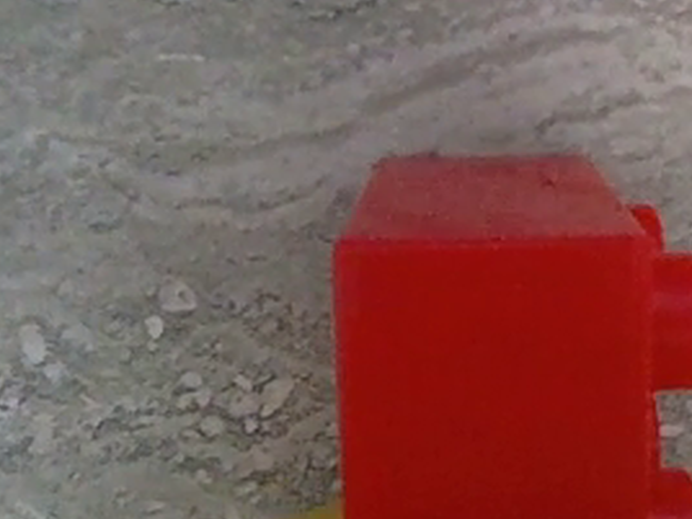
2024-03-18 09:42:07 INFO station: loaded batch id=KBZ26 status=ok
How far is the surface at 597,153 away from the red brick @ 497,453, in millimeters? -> Roughly 37mm.
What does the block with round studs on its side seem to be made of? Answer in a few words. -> Plastic
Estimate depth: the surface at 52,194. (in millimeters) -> I'd say 94mm.
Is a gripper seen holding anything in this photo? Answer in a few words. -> No gripper is clearly visible
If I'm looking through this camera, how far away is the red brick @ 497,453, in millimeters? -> I'd estimate 62mm.
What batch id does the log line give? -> KBZ26
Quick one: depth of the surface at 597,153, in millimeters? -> About 89mm.
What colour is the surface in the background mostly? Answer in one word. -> Grey
